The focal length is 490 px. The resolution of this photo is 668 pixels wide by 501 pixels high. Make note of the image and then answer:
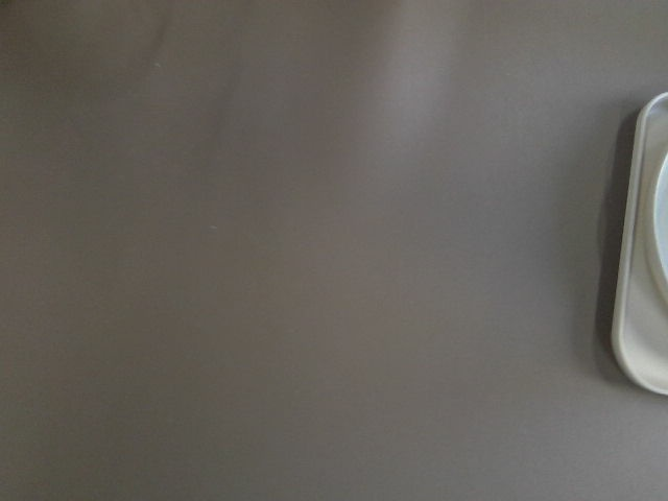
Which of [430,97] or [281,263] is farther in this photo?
[430,97]

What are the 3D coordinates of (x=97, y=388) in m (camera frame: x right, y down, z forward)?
(-0.131, 0.075, 0.268)

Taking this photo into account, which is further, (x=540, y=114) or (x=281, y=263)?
(x=540, y=114)

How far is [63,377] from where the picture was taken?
26.6cm

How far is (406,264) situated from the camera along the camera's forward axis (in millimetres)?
309

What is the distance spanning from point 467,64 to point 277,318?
216mm

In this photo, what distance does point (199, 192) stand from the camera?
0.291m

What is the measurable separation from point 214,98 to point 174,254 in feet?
0.325

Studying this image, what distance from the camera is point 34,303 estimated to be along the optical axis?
268mm

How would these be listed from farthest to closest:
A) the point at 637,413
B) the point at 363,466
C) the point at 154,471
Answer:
the point at 637,413 > the point at 363,466 > the point at 154,471

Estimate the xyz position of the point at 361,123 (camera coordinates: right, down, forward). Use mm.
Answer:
(18, -84, 315)

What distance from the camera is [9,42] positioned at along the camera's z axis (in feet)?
0.932

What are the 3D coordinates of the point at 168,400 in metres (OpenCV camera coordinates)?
(-0.094, 0.083, 0.274)

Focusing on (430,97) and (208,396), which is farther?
(430,97)

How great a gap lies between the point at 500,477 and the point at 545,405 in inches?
2.13

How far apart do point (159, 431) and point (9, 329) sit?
0.099 meters

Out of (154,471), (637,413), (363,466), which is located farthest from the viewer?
(637,413)

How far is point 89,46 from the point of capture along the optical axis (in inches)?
11.51

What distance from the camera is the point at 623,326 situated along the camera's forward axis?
1.082 ft

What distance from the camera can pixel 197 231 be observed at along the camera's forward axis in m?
0.288

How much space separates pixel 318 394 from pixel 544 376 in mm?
149

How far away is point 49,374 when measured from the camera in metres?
0.265

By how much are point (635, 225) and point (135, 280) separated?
0.334 metres
